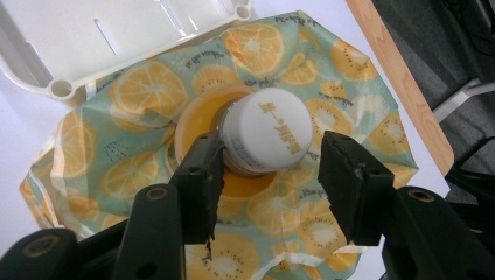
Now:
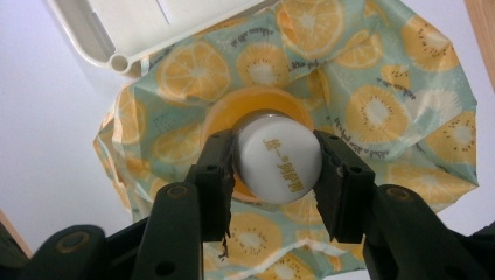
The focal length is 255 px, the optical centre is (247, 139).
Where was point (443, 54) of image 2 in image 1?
[365, 67]
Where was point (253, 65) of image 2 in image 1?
[208, 86]
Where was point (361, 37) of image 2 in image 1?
[299, 59]
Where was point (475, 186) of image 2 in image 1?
[416, 169]
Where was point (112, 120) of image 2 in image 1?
[51, 151]
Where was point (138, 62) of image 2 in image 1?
[82, 88]
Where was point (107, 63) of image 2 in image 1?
[46, 88]
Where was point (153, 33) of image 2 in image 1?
[98, 64]
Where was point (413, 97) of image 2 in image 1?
[351, 104]
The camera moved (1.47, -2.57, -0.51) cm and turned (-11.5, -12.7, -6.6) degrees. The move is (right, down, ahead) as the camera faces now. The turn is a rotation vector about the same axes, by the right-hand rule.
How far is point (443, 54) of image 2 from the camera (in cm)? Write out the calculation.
In image 1: (365, 67)
Lens distortion: small
Without the rotation = (365, 67) rotated by (11.5, 12.7, 6.6) degrees = (471, 13)
Disparity in y = 13 - 54 = -41 px
Pixels from centre = 13 - 139 = -126 px
Depth = (focal length · move down - pixels from centre · move ahead) / disparity = (255 · (-2.57) - (-126) · (-0.51)) / (-41) = (-655.35 - 64.26) / (-41) = -719.61 / (-41) = 17.6 cm
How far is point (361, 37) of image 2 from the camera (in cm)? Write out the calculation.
In image 1: (299, 59)
Lens distortion: small
Without the rotation = (299, 59) rotated by (11.5, 12.7, 6.6) degrees = (384, 0)
Disparity in y = 0 - 37 = -37 px
Pixels from centre = 0 - 139 = -139 px
Depth = (focal length · move down - pixels from centre · move ahead) / disparity = (255 · (-2.57) - (-139) · (-0.51)) / (-37) = (-655.35 - 70.89) / (-37) = -726.24 / (-37) = 19.6 cm
